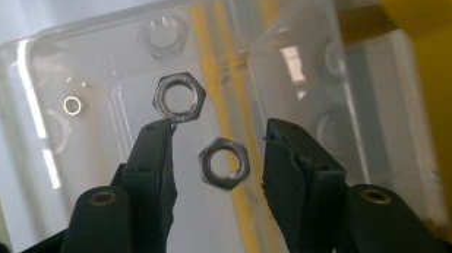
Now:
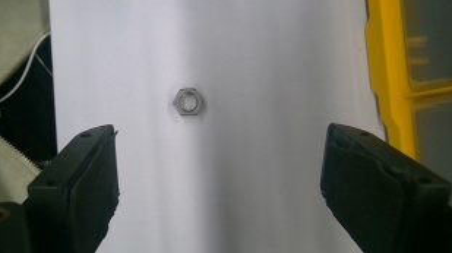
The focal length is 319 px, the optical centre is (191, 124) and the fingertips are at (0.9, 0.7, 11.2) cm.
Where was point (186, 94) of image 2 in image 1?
[70, 100]
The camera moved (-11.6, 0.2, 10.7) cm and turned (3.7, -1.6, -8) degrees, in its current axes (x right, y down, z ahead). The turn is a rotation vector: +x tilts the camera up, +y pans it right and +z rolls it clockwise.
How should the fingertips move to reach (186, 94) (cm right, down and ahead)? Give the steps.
Same point in image 1: (70, 100)
Lens distortion: small
With the camera's turn undone = (70, 100) rotated by (-3.7, 1.6, 8) degrees = (84, 105)
Disparity in x = 84 - 186 = -102 px
Pixels from centre = 84 - 191 = -107 px
Depth = (focal length * move right - pixels from centre * move ahead) / disparity = (319 * (-11.6) - (-107) * 10.7) / (-102) = (-3700.4 - (-1144.9)) / (-102) = -2555.5 / (-102) = 25.1 cm
Right of the camera = (x - centre x) * depth / focal length = (186 - 191) * 25.1 / 319 = -0.4 cm
Down from the camera = (y - centre y) * depth / focal length = (94 - 124) * 25.1 / 319 = -2.4 cm
From the fingertips = (right, down, depth) - fingertips = (-0.4, -2.4, 25.1) - (0.9, 0.7, 11.2) = (-1.3, -3.1, 13.9) cm
Between the fingers? no
